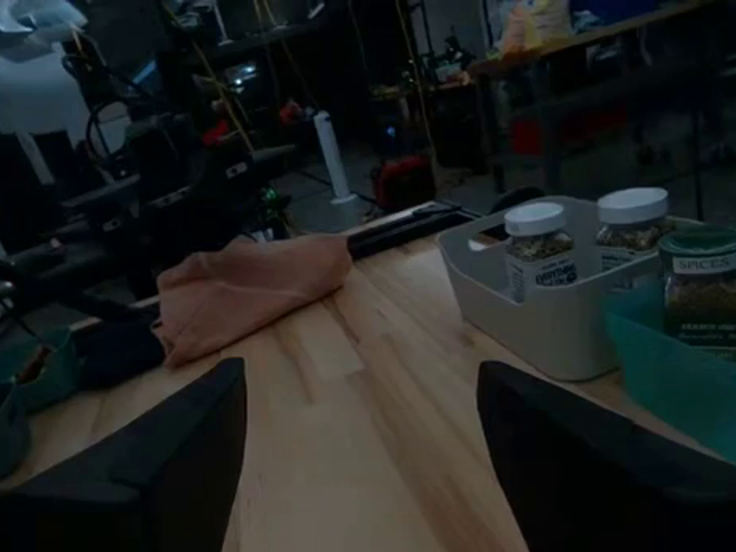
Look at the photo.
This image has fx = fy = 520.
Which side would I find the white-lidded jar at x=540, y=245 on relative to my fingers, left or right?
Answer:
Right
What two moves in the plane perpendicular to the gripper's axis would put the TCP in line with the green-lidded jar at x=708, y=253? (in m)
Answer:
Right: 0.192 m; down: 0.021 m
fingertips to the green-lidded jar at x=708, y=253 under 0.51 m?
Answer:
Yes
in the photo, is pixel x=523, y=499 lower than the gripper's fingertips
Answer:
Yes
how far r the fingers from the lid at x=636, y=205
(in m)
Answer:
0.333 m
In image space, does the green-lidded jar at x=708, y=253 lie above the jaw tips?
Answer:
Yes
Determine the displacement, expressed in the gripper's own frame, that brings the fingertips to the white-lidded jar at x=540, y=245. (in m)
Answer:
Right: 0.155 m; down: 0.052 m; forward: 0.289 m
